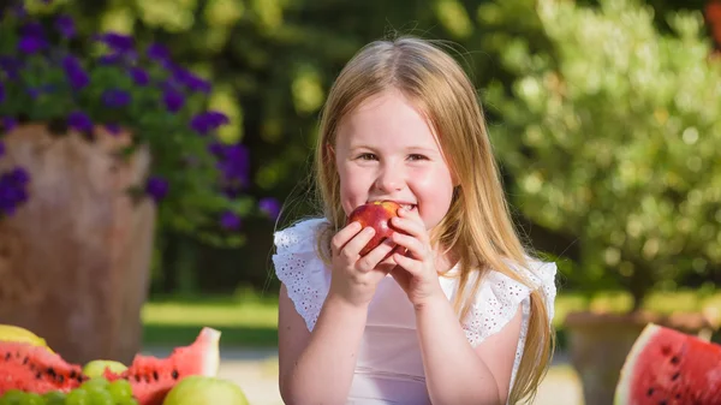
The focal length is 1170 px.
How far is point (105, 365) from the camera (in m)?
2.817
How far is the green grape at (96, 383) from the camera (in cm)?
242.4
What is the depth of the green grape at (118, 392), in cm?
241.2
